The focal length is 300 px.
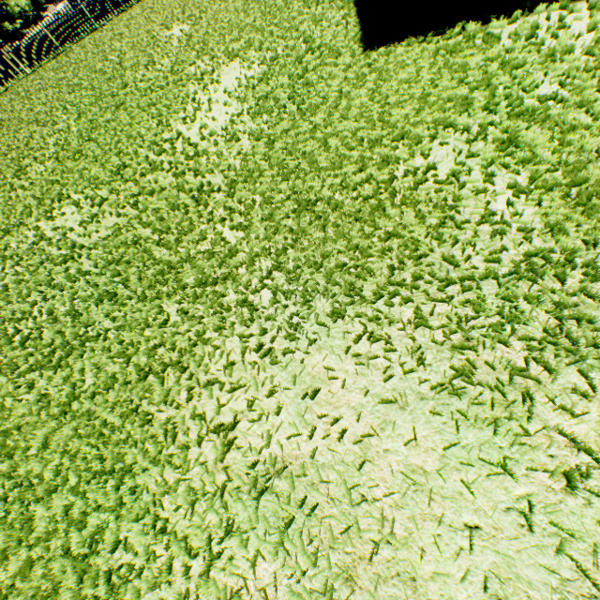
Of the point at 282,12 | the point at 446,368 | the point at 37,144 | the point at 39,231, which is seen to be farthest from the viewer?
the point at 37,144

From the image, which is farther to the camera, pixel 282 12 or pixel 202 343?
pixel 282 12

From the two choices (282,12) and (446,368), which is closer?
(446,368)

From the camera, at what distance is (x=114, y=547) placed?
7.30 ft

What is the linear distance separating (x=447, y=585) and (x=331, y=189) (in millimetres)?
3216

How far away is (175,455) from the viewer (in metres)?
2.41

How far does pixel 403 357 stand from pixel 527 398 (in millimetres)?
754

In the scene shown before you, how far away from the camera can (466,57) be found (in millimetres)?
3678

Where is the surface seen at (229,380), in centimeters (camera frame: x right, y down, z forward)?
(-62, 70, 263)

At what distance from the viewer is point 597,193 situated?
2.26 m

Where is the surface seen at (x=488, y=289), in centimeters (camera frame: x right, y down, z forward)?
(141, -8, 224)

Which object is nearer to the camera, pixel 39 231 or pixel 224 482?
pixel 224 482

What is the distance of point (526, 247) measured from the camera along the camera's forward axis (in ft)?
7.54

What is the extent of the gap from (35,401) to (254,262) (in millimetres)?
2859

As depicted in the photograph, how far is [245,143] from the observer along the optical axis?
4.61m

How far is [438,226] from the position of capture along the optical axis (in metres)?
2.63

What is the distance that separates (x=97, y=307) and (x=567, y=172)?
506cm

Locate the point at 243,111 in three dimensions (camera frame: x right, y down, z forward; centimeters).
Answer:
(-97, -323, 514)

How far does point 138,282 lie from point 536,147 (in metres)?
4.38

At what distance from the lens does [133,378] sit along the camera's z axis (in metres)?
2.98

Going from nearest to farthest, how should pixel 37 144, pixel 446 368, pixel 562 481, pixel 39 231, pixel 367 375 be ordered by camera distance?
pixel 562 481 → pixel 446 368 → pixel 367 375 → pixel 39 231 → pixel 37 144

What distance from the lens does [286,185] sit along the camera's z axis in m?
3.60

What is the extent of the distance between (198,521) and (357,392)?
143 cm
